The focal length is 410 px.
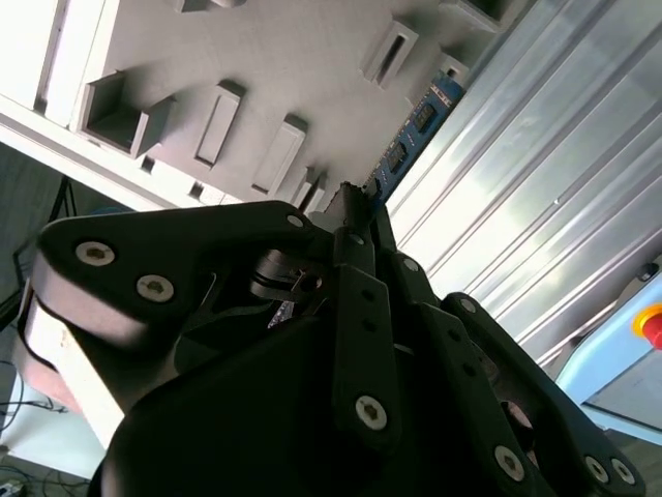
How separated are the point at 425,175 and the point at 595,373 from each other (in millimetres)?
230

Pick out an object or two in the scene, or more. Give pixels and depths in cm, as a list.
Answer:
- red push button (652, 327): 30.5 cm

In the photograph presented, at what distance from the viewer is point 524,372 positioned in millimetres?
106

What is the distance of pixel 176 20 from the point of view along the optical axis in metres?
0.247

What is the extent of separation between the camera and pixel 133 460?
5.2 cm

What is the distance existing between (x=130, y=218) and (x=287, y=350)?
0.141 ft

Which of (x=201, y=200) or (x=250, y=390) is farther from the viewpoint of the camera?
(x=201, y=200)

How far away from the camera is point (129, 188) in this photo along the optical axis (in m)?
0.318

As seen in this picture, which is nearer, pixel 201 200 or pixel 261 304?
pixel 261 304

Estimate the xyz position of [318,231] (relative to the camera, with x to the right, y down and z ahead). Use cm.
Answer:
(-0.4, -0.4, 12.7)

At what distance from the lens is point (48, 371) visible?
85 millimetres

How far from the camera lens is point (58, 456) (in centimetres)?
172.8

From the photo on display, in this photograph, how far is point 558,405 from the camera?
98 mm

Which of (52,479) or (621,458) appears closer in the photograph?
(621,458)

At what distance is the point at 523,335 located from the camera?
15.01 inches

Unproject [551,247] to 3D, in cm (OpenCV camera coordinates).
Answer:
(18.0, 0.2, 33.0)

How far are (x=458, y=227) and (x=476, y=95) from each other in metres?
0.101

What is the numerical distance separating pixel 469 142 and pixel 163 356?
0.265 meters
